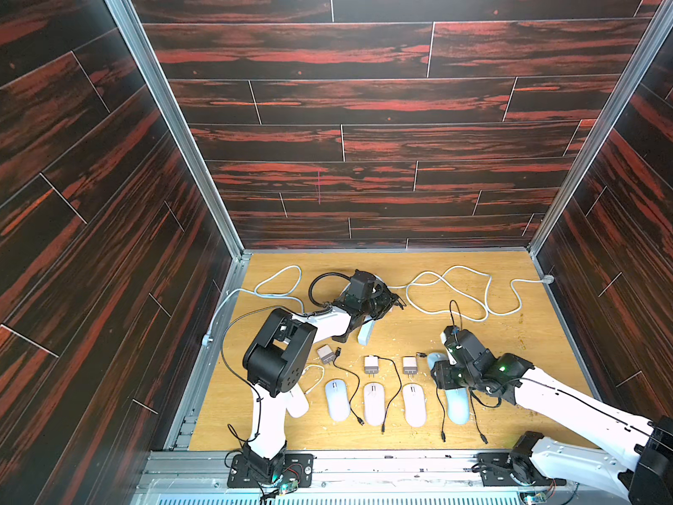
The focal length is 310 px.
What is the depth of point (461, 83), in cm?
78.6
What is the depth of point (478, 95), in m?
0.810
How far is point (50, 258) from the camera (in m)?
0.534
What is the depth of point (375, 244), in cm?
124.6
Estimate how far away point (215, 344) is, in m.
0.998
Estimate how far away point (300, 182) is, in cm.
101.1
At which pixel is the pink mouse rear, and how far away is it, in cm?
(416, 412), 83.4 cm
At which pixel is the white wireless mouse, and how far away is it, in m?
(297, 404), 0.860 m
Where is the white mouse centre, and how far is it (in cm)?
(336, 390), 84.7 cm
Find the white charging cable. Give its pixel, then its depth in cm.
(323, 377), 89.7 cm
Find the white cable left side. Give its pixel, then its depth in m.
(207, 339), 1.014 m
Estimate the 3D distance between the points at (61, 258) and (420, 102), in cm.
85.5
